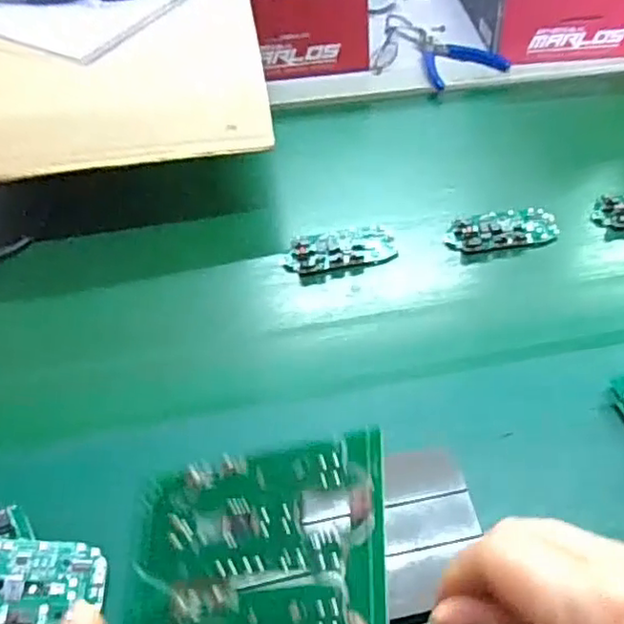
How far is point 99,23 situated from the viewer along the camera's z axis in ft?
2.165

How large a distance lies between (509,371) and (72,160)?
0.399 m

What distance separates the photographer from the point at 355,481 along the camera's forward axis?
210mm

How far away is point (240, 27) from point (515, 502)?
508 millimetres

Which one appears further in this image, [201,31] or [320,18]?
[320,18]

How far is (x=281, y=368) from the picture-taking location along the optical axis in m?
0.536

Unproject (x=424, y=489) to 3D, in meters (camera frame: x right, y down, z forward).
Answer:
(0.069, 0.110, 0.378)

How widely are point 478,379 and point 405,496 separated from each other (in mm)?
122

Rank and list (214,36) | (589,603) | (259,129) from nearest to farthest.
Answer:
(589,603)
(259,129)
(214,36)

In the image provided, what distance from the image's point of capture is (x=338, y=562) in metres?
0.199

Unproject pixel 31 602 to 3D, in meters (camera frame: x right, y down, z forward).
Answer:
(-0.150, 0.157, 0.343)

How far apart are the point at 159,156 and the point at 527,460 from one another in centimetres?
38.5

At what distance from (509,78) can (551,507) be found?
1.800 feet

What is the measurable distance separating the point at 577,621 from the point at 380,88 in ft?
2.167

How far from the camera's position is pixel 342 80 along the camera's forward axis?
74.5 centimetres

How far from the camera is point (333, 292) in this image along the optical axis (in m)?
0.533

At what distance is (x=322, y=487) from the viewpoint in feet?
0.713

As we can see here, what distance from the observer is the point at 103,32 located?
647 mm

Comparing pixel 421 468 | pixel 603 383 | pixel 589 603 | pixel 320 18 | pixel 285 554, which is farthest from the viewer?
pixel 320 18

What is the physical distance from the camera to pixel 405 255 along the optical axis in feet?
1.818

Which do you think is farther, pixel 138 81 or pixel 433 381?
pixel 138 81

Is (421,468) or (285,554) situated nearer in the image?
(285,554)

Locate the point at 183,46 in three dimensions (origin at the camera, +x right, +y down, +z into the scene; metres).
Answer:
(-0.114, -0.238, 0.621)
